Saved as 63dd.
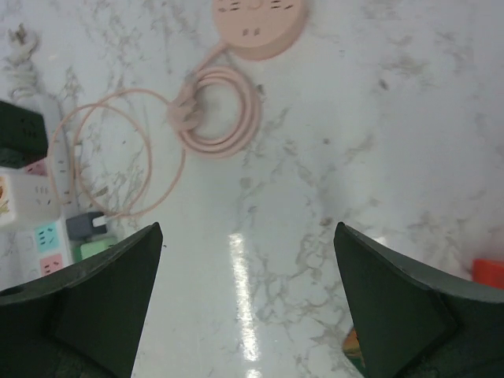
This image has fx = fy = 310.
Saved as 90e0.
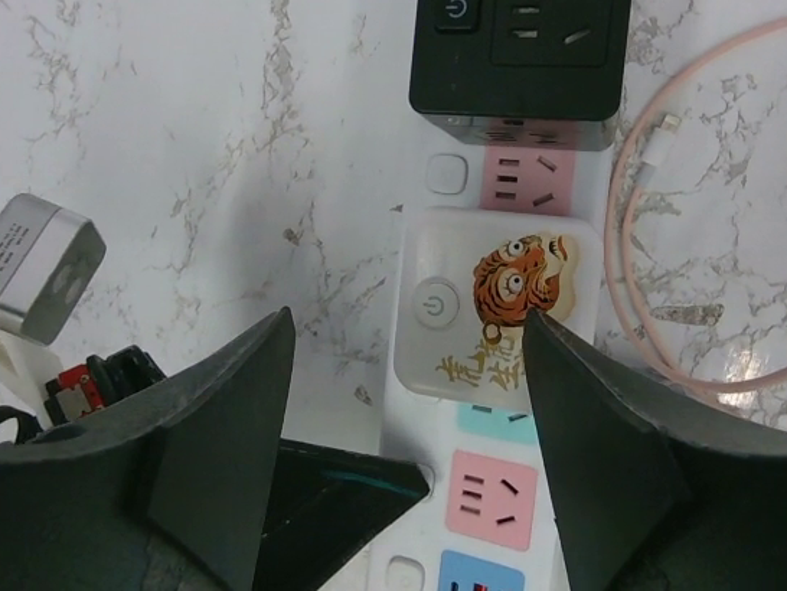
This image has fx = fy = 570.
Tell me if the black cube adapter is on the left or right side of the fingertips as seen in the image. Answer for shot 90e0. right
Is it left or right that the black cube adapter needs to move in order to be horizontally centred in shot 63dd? right
